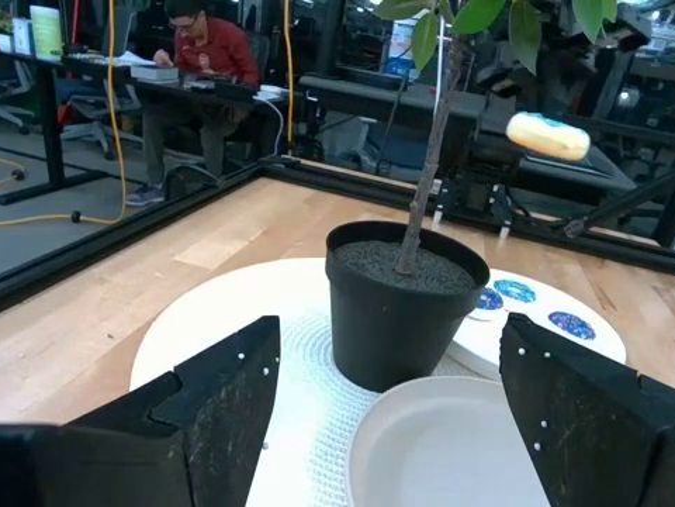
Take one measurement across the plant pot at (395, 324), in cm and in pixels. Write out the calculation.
True span ≈ 10.0 cm
Edges: (331, 306), (474, 306)
Span in the image = 474 − 331 = 143 px
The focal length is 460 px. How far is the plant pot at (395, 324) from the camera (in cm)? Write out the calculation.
Distance = focal length × true span ÷ span in the image = 460 × 10.0 ÷ 143 = 32.2 cm
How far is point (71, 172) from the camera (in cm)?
283.4
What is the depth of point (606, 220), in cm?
72.7
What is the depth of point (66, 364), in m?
0.317
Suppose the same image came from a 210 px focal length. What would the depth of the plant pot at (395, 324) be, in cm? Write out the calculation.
Distance = focal length × true span ÷ span in the image = 210 × 10.0 ÷ 143 = 14.7 cm
